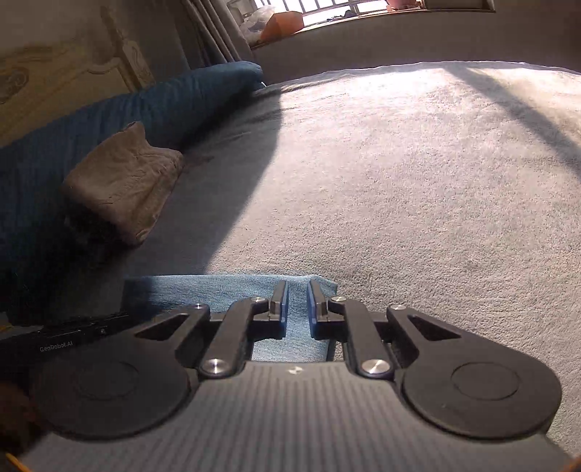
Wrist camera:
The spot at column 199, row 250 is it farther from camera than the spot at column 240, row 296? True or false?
true

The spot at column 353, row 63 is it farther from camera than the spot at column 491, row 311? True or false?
true

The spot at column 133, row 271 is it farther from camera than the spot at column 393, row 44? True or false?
false

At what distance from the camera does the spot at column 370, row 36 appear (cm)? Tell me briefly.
Estimated at 105.6 cm.

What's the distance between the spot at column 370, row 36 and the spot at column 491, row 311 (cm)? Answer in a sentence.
I'd say 135.8 cm.

